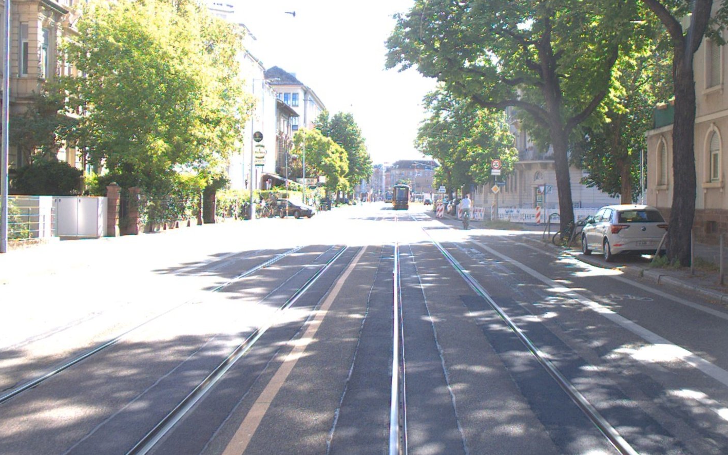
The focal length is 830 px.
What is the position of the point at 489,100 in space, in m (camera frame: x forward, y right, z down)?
(33.12, 5.05, -4.88)

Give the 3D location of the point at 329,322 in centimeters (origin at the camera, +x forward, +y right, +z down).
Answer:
(1025, -42, 111)

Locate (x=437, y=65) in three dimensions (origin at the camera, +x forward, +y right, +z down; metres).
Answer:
(35.71, 3.19, -6.69)

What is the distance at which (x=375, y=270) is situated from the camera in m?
17.8

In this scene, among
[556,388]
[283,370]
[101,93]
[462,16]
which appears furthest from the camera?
[101,93]

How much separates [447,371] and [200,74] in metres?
27.5

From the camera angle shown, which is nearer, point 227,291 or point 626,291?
point 227,291

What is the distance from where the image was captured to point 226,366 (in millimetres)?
7774

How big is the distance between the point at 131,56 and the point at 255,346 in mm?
25040

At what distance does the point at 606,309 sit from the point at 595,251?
14.1m

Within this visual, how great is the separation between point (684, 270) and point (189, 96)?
70.3ft

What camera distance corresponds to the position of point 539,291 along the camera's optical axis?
14.1 m

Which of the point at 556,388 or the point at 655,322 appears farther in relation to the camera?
the point at 655,322

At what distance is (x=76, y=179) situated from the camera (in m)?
33.5

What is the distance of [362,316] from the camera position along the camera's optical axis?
10.8 meters

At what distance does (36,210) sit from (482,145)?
33.5m

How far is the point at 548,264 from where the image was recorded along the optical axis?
2050 cm

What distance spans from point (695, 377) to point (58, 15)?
3402cm

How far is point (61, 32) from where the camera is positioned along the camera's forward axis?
118 feet

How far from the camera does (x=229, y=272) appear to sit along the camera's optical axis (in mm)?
17208

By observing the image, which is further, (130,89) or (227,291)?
(130,89)

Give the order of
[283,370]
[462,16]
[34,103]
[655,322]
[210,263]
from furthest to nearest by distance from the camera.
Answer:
[34,103] > [462,16] > [210,263] > [655,322] > [283,370]

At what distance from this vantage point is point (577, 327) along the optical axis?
10.1 metres
